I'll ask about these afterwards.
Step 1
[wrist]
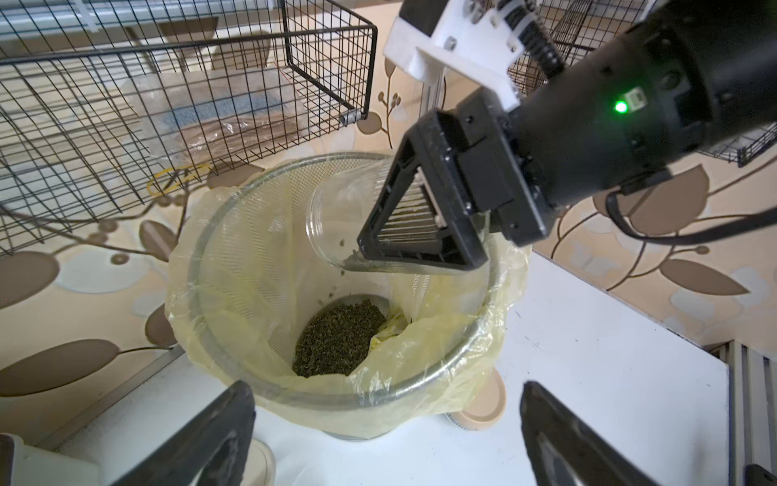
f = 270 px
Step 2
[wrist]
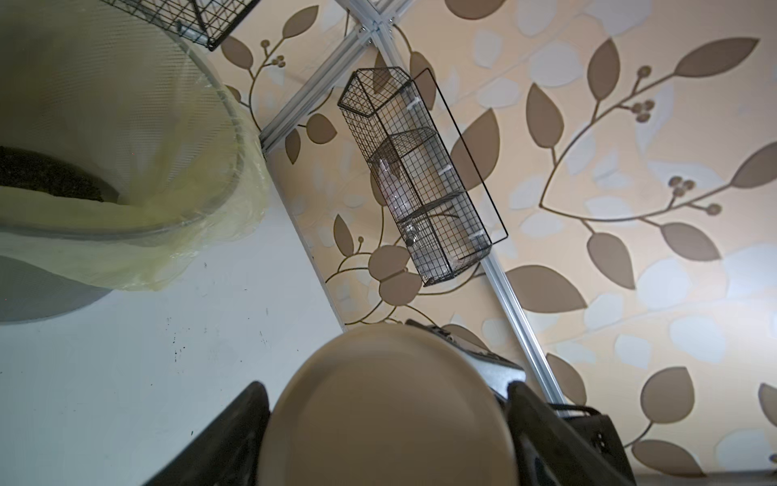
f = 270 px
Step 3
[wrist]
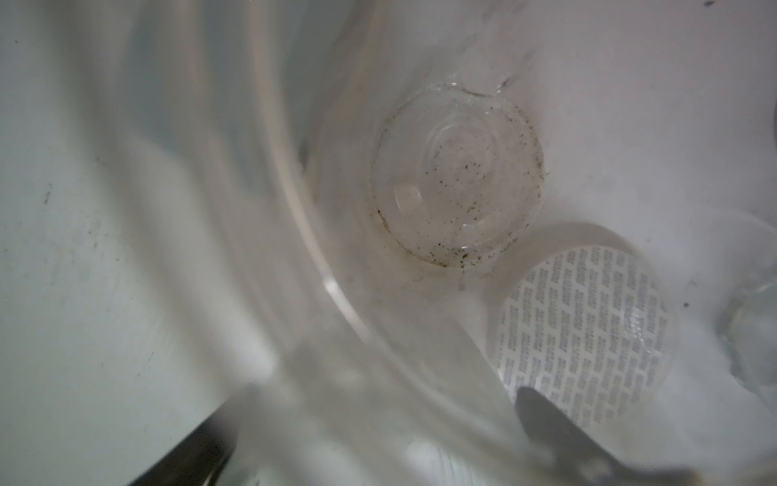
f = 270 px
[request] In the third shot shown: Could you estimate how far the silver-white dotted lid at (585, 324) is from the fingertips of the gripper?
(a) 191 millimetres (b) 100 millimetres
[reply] b
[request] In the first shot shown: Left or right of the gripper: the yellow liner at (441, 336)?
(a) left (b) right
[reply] b
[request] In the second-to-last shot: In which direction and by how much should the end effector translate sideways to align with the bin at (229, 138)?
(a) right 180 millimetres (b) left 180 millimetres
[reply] b
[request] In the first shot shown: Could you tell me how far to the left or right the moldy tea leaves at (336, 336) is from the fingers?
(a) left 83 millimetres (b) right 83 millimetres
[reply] a
